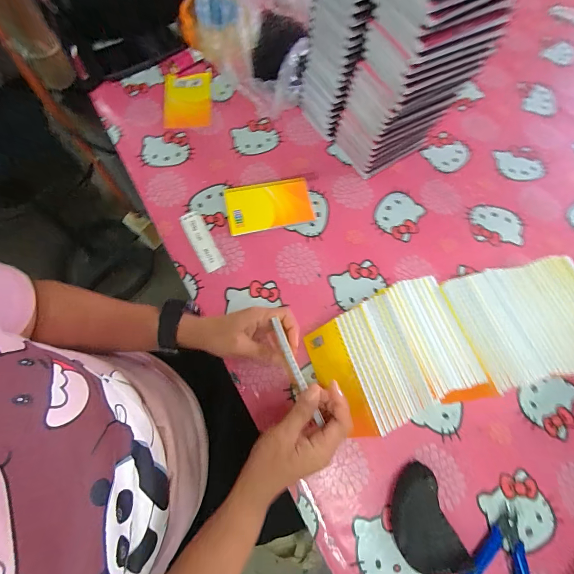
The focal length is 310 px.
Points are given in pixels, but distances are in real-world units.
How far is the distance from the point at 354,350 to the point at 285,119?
429 mm

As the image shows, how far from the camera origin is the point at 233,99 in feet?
1.81

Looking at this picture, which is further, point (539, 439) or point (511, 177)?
point (511, 177)

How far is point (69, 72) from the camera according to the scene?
53.7cm

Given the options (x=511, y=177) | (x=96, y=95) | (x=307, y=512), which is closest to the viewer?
(x=307, y=512)

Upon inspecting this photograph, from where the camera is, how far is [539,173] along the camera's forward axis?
20.45 inches

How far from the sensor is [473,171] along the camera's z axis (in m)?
0.52

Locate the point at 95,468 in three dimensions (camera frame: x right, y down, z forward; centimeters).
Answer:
(-14.2, 13.4, 22.6)

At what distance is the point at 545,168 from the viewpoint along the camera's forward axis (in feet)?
1.71

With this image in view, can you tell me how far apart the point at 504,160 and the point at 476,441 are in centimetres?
45.7

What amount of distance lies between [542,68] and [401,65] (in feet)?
1.61

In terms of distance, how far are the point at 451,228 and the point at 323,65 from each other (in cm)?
31.4

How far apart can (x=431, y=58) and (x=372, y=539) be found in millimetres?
544

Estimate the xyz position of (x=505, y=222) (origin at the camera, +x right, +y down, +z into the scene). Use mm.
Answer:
(347, -102, 485)

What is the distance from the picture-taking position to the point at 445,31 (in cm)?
32.6

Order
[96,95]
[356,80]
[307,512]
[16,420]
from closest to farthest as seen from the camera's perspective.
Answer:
1. [16,420]
2. [307,512]
3. [356,80]
4. [96,95]

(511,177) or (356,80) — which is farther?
(511,177)

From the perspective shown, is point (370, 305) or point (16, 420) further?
point (370, 305)

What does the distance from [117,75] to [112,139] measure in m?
0.16

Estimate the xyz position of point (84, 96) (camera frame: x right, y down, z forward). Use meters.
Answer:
(-0.377, -0.354, 0.568)

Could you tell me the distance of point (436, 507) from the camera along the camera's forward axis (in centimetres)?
34.2

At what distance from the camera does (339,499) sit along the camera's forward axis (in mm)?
356

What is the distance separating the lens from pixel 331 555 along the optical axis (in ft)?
1.10
